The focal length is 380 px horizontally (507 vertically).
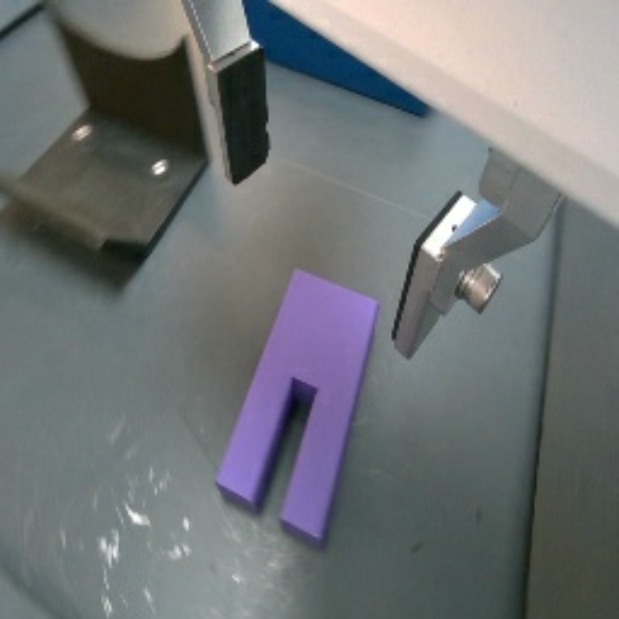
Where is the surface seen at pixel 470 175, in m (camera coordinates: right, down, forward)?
(0.128, -0.077, 0.286)

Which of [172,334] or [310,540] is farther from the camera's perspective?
[172,334]

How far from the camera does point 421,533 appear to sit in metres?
0.180

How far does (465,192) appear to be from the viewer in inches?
10.97

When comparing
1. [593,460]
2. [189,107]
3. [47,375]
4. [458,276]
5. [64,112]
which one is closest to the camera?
[458,276]

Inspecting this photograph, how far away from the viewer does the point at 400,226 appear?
0.867ft

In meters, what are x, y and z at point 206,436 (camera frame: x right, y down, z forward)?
(-0.051, 0.051, 0.201)

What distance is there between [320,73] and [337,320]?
208 mm

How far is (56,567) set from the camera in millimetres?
175

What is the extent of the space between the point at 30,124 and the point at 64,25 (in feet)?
0.281

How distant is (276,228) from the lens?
10.40 inches

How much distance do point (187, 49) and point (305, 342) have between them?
0.522 ft

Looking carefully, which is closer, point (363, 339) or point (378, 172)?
point (363, 339)

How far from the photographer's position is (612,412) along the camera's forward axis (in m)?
0.172

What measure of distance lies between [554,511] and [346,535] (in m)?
0.095

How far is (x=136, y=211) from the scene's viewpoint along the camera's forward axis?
26.3 centimetres

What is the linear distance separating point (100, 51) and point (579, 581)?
35.7cm

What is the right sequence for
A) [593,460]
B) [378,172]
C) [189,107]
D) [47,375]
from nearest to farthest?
[593,460] < [47,375] < [189,107] < [378,172]

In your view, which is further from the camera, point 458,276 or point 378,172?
point 378,172

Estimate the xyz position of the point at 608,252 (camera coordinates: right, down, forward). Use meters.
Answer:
(0.177, -0.025, 0.217)

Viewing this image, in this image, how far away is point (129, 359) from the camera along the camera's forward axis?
0.727 ft

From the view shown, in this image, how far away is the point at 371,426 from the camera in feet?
0.666

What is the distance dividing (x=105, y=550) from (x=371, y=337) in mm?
155
